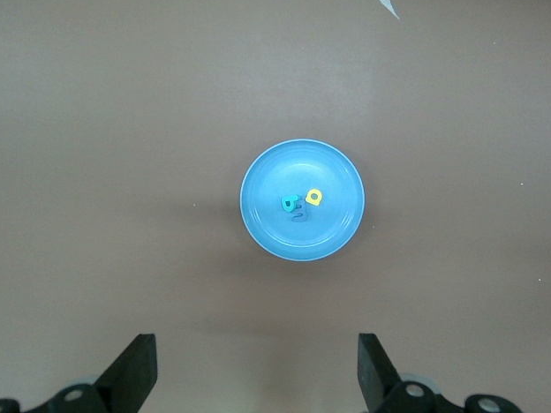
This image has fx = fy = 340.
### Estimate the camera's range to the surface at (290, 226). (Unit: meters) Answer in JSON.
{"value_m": 0.568}

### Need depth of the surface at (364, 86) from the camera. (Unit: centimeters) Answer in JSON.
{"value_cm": 53.0}

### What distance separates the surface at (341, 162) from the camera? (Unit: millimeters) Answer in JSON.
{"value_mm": 538}

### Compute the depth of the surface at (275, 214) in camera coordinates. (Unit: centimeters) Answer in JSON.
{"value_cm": 56.5}

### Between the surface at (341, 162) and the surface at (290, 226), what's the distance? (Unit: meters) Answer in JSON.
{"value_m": 0.132}

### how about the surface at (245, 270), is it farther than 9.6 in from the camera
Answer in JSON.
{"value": true}

